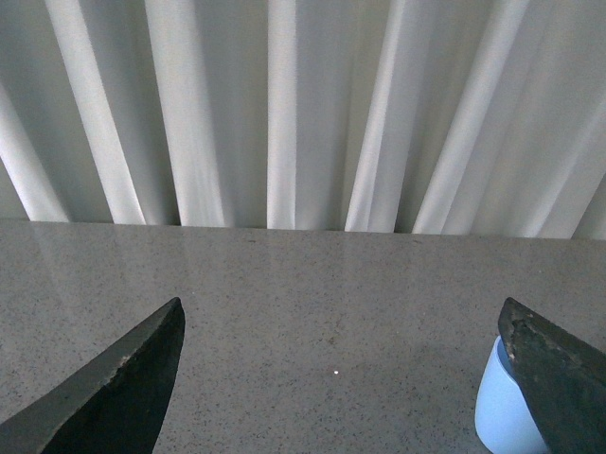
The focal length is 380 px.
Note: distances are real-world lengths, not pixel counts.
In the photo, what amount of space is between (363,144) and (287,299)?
0.861 feet

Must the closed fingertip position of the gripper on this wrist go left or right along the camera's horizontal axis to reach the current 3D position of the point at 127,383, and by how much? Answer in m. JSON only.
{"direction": "left", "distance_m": 0.042}

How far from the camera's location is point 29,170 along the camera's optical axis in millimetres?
618

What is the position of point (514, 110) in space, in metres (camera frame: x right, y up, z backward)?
(0.311, 0.179, -0.548)

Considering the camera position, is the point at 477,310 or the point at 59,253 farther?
the point at 59,253

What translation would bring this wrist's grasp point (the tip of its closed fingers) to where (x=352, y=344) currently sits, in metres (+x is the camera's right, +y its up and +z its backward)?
(0.052, -0.114, -0.352)

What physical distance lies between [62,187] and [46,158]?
0.189 ft

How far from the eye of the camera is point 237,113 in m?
0.582

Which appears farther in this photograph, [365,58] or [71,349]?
[365,58]

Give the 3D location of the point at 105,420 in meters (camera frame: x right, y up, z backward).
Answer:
(-0.035, -0.033, -0.066)

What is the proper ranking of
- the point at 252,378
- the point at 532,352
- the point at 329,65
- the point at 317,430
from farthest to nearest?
the point at 329,65 → the point at 252,378 → the point at 317,430 → the point at 532,352

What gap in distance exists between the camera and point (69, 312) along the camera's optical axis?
487 millimetres

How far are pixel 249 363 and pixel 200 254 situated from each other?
0.765 feet

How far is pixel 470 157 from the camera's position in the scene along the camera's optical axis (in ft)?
1.907

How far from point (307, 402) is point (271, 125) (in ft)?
1.247

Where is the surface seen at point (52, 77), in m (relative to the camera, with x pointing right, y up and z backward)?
(-0.373, 0.233, -0.559)

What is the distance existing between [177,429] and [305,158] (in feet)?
1.323

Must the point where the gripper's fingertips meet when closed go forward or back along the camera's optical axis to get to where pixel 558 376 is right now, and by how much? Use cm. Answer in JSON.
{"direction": "back", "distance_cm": 2.2}

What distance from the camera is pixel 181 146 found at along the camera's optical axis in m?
0.586

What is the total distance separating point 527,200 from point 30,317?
770 mm

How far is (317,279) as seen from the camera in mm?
557

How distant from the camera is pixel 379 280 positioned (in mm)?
558

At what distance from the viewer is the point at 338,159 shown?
61.9 cm

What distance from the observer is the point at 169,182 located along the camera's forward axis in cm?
66.8

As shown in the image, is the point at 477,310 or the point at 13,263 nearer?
the point at 477,310

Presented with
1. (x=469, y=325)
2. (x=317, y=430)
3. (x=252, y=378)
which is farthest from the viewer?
(x=469, y=325)

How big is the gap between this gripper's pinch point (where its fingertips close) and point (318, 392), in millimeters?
331
